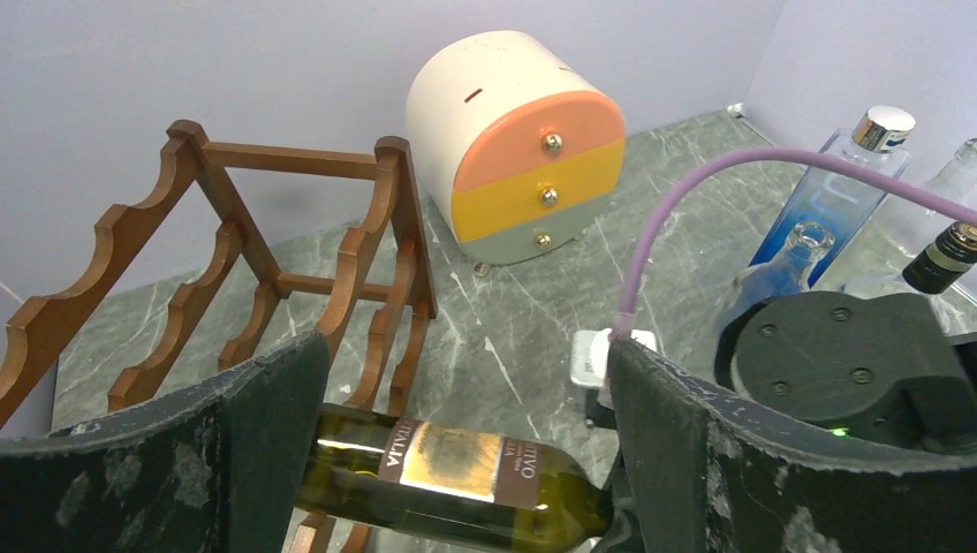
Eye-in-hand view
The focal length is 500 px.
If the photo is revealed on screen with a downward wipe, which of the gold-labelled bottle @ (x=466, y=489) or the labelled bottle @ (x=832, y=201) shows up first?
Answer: The labelled bottle
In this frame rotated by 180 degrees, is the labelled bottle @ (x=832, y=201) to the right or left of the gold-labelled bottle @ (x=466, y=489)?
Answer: Left
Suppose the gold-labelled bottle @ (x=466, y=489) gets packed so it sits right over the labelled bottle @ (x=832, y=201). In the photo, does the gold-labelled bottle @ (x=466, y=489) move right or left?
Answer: Right
